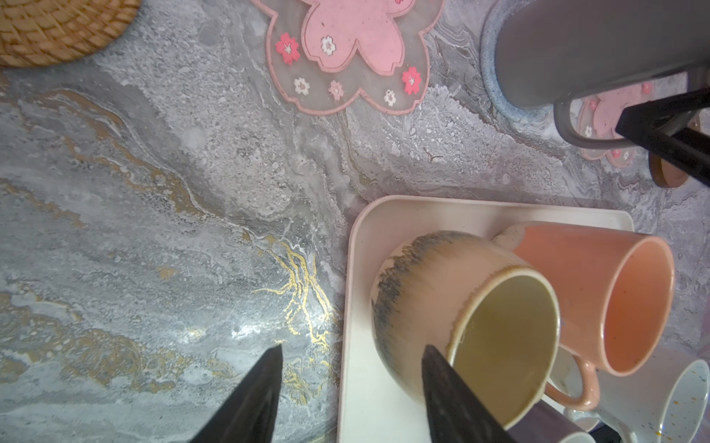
**Estimate depth: the surface at (93,387). Use a full sentence.**
Along the camera's viewing axis, the surface at (93,387) is 140 mm out.

**Roughly how far is the surface at (142,126) from the surface at (93,387) in the actual scene? Use a full sentence.**
The surface at (93,387) lies at a distance from the surface at (142,126) of about 140 mm.

**Camera distance of the surface at (510,107)? Use a full sentence.**
In this image, the depth of the surface at (510,107) is roughly 225 mm.

**Given the surface at (412,153) and the surface at (288,185), return the one closer to the camera. Use a full sentence.**
In the depth comparison of the surface at (412,153) and the surface at (288,185), the closer one is the surface at (288,185).

**How far away from the viewer does the surface at (632,103) sit? Use a full sentence.**
The camera is separated from the surface at (632,103) by 303 mm.

**Depth reading at the surface at (142,126)? Use a full sentence.**
The estimated depth of the surface at (142,126) from the camera is 136 mm.

**what depth is the surface at (617,340) at
Use a full sentence.**
In this image, the depth of the surface at (617,340) is roughly 192 mm.

